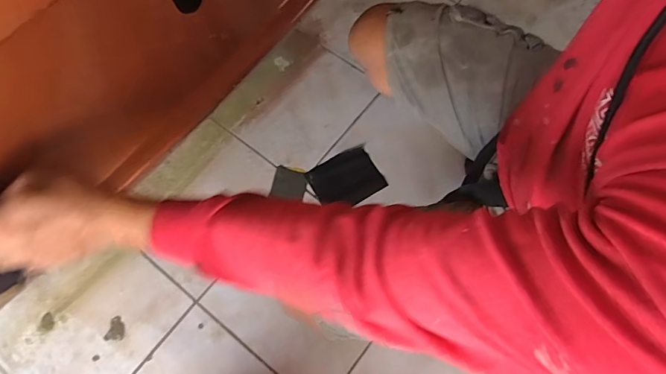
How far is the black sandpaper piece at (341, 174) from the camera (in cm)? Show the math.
Edge pixels: (316, 197), (374, 163)
Physical size ≈ 13.9 cm
Apparent size = √((374 − 316)² + (197 − 163)²) = 67 px
Focal length ≈ 420 px
Depth = focal length × physical size / apparent size = 420 × 13.9 / 67 = 87.1 cm
